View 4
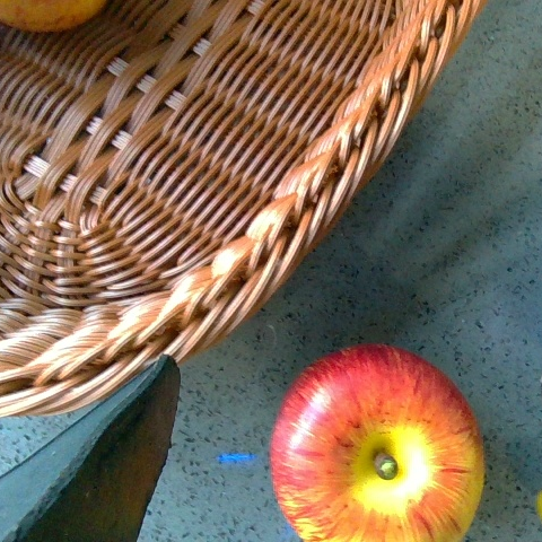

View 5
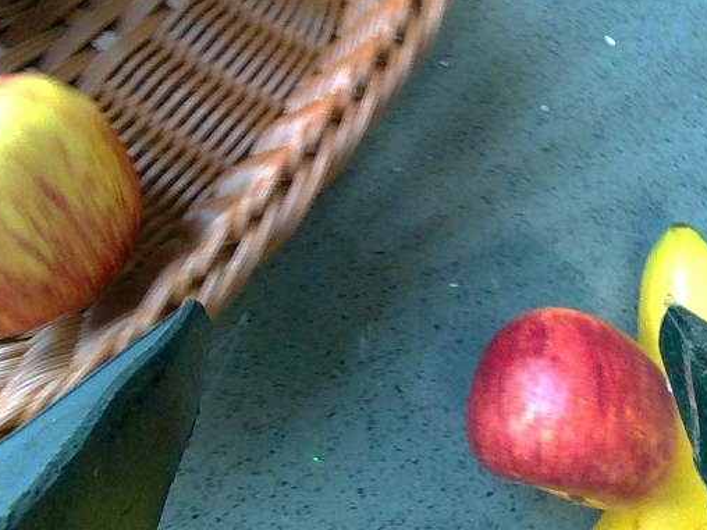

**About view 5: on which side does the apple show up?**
Left

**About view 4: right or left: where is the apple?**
Right

